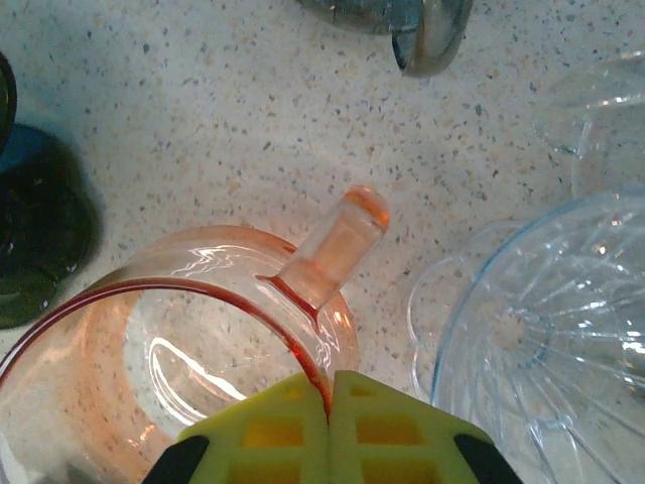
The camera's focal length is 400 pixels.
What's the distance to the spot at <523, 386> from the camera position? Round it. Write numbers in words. Seventeen centimetres
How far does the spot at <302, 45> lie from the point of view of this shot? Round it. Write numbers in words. Eighteen centimetres
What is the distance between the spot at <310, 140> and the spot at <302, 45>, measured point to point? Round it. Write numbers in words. Four centimetres
